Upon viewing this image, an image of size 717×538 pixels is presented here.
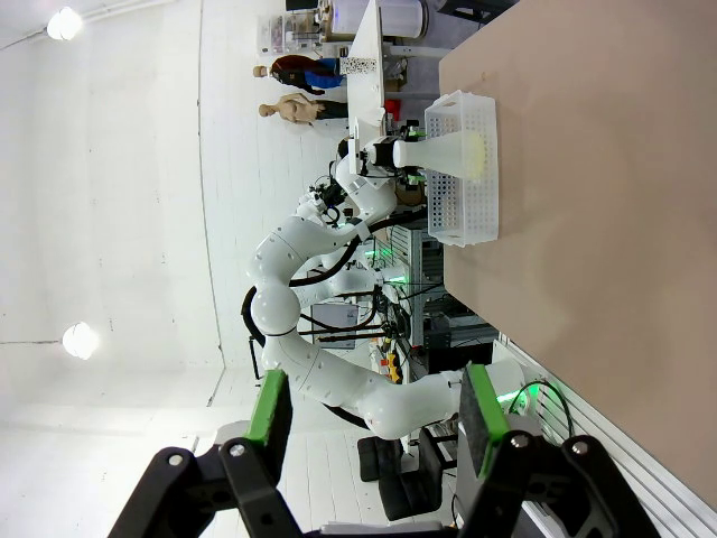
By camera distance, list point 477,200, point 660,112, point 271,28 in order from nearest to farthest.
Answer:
point 660,112 → point 477,200 → point 271,28

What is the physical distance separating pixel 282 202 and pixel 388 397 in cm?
390.5

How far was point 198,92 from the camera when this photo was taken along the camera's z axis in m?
3.98

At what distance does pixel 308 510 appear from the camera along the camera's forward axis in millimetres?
2773

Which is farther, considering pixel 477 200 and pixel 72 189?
pixel 72 189

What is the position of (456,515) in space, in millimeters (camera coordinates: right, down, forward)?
(323, 802, 1175)

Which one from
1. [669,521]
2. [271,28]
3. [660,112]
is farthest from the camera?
[271,28]

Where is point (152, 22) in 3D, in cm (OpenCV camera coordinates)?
(-241.4, -294.6, 364.6)

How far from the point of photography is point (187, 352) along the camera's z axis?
4639mm

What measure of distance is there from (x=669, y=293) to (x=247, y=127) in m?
4.48

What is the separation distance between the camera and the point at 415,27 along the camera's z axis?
3134mm

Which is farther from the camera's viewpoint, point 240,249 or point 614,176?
point 240,249

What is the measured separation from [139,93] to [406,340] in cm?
406.6

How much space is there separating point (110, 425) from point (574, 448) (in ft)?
14.99

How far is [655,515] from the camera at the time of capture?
1.433 feet

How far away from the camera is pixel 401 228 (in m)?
2.03

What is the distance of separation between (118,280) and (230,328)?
59.61 inches

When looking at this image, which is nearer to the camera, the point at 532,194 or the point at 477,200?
the point at 532,194

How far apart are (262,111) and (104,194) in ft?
6.87

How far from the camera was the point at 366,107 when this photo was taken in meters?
1.80

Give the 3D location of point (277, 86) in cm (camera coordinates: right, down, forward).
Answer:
(-92.4, -210.9, 414.3)

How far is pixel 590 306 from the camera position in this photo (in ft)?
1.56

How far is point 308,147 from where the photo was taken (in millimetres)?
4374
